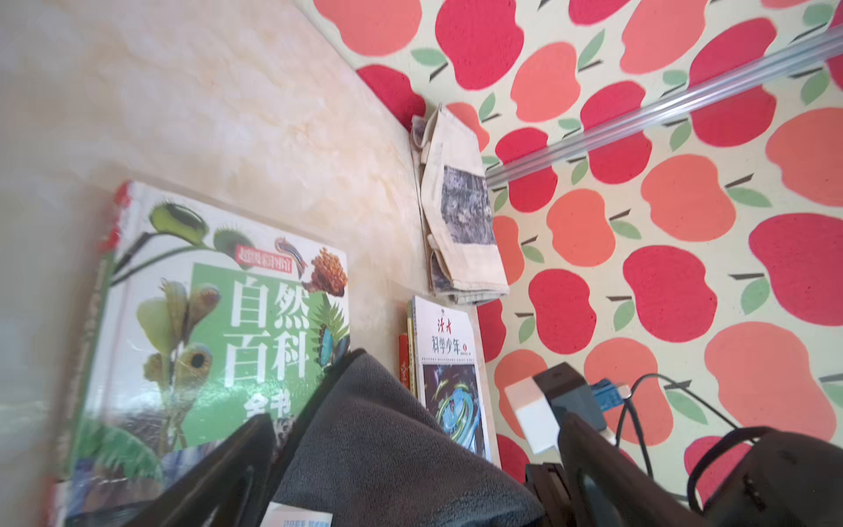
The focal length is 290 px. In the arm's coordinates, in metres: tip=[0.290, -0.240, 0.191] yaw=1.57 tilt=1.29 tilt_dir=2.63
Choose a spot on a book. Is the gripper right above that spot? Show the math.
Book: pixel (214, 339)
Going straight down, the gripper lands at: (181, 431)
Error right in the picture ≈ 0.002 m
Error up in the picture ≈ 0.048 m
Picture right, in the arm's axes = (cos(yaw), sin(yaw)) = (cos(1.57), sin(1.57)) = (0.001, 1.000)
Picture up, in the arm's axes = (-sin(yaw), cos(yaw)) = (-1.000, 0.001)
Move = error right × picture right + error up × picture up = 0.002 × (0.001, 1.000) + 0.048 × (-1.000, 0.001) = (-0.048, 0.002) m
Target = tip + move = (0.290, -0.240) + (-0.048, 0.002) = (0.242, -0.238) m
Length of the move = √((-0.048)² + 0.002²) = 0.048 m
Lined up (within 0.02 m)? 0.048 ≥ 0.02, so no
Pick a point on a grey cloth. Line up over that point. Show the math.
Grey cloth: pixel (379, 469)
Going straight down, the gripper lands at: (181, 431)
Error right in the picture ≈ 0.111 m
Error up in the picture ≈ -0.022 m
Picture right, in the arm's axes = (cos(yaw), sin(yaw)) = (cos(1.57), sin(1.57)) = (0.001, 1.000)
Picture up, in the arm's axes = (-sin(yaw), cos(yaw)) = (-1.000, 0.001)
Move = error right × picture right + error up × picture up = 0.111 × (0.001, 1.000) + (-0.022) × (-1.000, 0.001) = (0.022, 0.111) m
Target = tip + move = (0.290, -0.240) + (0.022, 0.111) = (0.312, -0.129) m
Length of the move = √(0.022² + 0.111²) = 0.113 m
Lined up already (within 0.02 m)? 0.113 ≥ 0.02, so no
